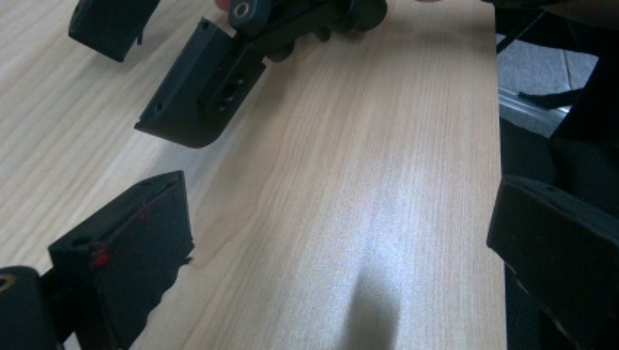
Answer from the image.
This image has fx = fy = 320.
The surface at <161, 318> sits 4.3in from the camera.
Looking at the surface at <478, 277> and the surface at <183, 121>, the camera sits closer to the surface at <183, 121>.
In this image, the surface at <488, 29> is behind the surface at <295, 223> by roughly 4.1in.
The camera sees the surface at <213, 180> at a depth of 5.5in.
